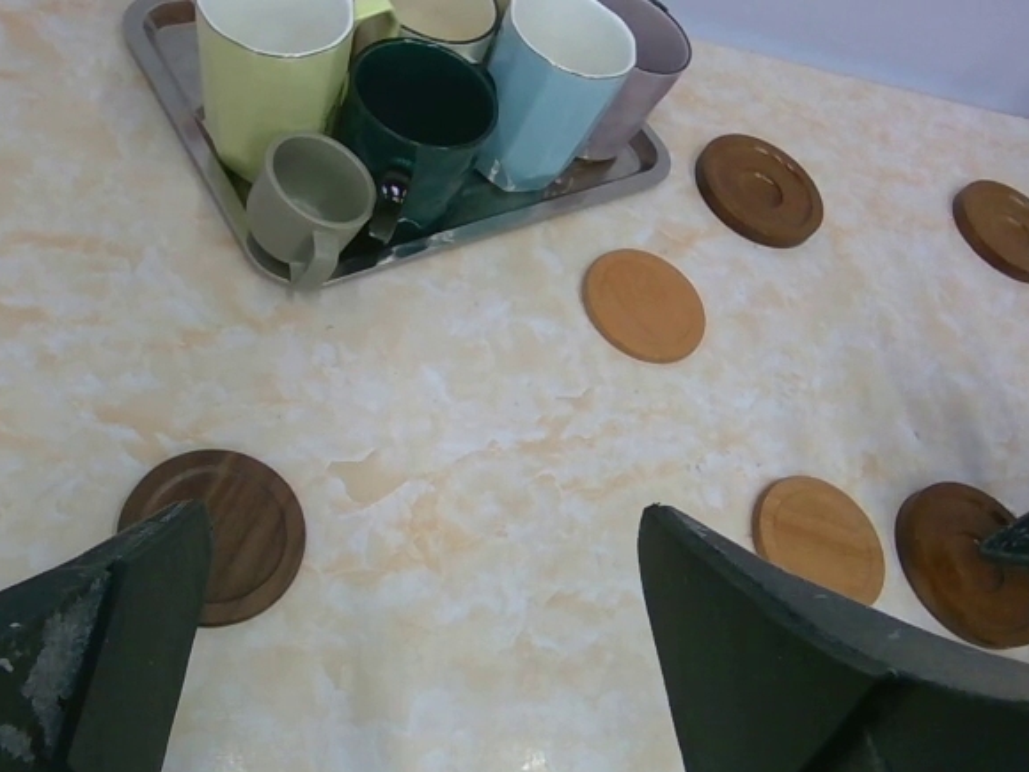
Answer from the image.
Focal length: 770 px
1. How wide is the small grey-olive cup at [293, 222] where the fingers would close on it, in cm? Leave out the unit.
5.9
2. width of the dark teal cup at [419, 110], in cm? Leave out the unit.
8.3
3. How far away does the dark teal cup at [419, 110] sit from the point where this was shot, in cm? Leave out the unit.
47.8
4. What depth would a depth sensor at the camera report for the small grey-olive cup at [293, 222], in cm? Leave out the unit.
41.1
5. Let me check the distance from the small grey-olive cup at [293, 222] to the dark coaster at [215, 478]. Give it in cm. Leave out the unit.
14.2
